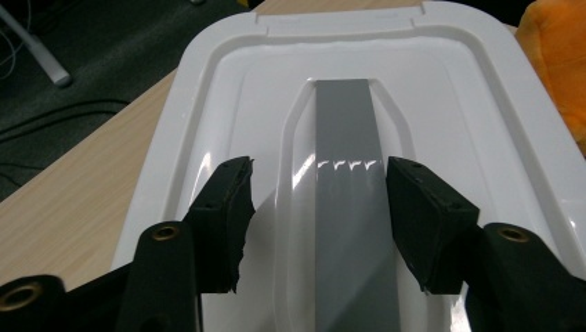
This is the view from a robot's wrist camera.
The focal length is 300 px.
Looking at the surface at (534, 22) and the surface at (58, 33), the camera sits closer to the surface at (534, 22).
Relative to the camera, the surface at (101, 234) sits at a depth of 0.259 m.
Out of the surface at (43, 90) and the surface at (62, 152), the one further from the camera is the surface at (43, 90).
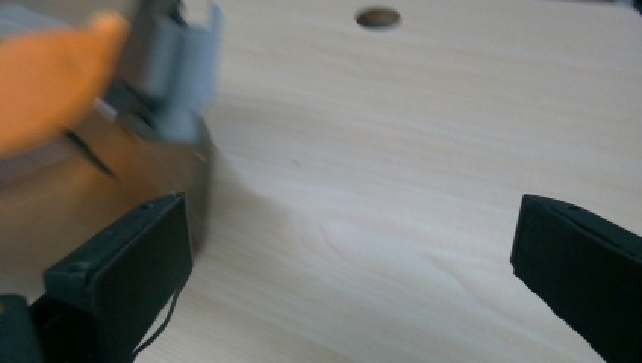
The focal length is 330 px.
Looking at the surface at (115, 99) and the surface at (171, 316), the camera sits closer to the surface at (115, 99).
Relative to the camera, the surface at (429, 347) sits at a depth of 0.173 m.
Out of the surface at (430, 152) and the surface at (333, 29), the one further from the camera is the surface at (333, 29).
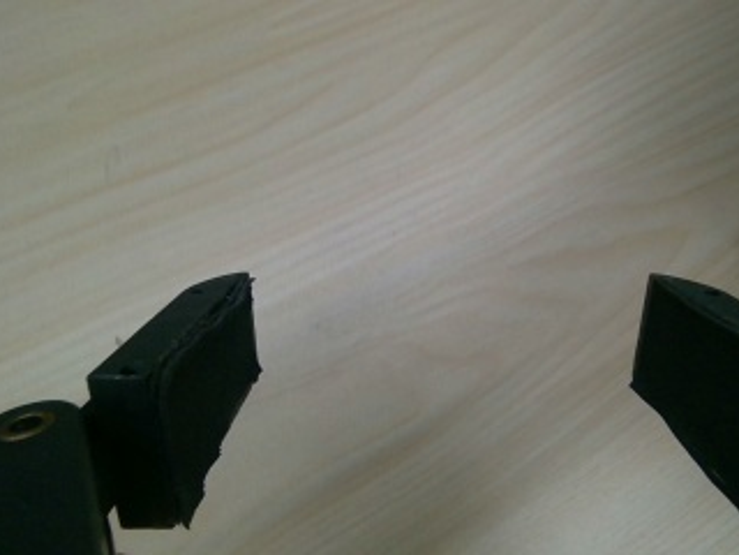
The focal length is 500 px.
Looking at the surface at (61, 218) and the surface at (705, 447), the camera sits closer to the surface at (705, 447).
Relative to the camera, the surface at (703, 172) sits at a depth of 0.203 m.
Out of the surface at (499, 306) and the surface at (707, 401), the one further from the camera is the surface at (499, 306).
